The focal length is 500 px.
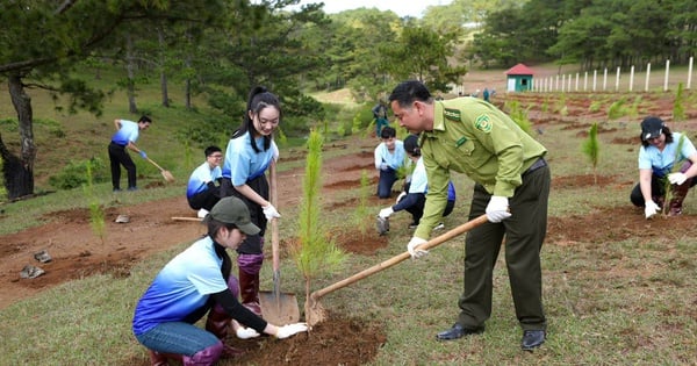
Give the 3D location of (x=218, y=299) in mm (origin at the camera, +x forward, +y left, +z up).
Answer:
(2727, 702, -630)

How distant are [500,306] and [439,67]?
2047 centimetres

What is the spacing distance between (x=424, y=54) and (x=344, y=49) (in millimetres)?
22378

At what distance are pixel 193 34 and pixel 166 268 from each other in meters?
6.73

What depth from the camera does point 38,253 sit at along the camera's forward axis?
5.97 meters

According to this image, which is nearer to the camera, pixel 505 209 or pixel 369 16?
pixel 505 209

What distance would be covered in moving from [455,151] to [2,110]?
21174mm

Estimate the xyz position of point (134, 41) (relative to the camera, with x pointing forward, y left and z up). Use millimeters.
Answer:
(12133, 5169, 3418)

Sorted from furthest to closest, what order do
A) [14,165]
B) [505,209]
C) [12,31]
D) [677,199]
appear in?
[14,165] > [12,31] > [677,199] > [505,209]

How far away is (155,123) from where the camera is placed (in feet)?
73.2

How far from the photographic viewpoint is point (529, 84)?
40594 millimetres

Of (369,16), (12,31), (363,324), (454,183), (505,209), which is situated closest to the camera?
(505,209)

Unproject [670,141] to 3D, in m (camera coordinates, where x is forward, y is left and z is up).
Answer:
(4.94, -3.16, 0.41)

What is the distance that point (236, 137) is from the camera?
11.1ft

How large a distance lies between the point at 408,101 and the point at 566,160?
787 centimetres

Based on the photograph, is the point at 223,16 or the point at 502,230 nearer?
the point at 502,230

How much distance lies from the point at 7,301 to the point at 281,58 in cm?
1632

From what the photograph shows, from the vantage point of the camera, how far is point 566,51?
4666 cm

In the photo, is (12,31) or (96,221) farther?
(12,31)

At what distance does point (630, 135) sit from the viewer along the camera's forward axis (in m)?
11.7

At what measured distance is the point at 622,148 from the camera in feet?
33.3

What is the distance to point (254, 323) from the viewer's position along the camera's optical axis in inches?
110

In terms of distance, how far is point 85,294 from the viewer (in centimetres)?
454
